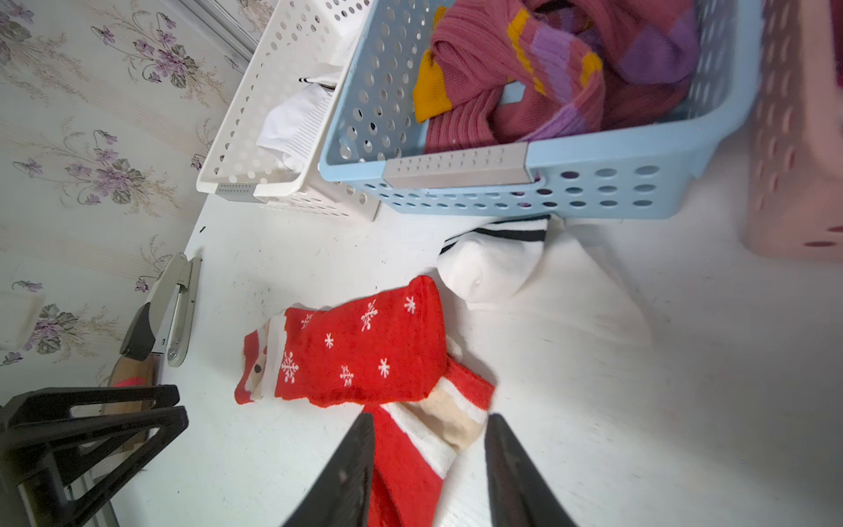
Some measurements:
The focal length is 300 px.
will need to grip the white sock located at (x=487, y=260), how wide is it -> About 2.7 inches, judging by the image.
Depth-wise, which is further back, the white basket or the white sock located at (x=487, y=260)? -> The white basket is deeper.
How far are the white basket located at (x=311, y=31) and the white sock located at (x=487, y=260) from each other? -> approx 16.4 inches
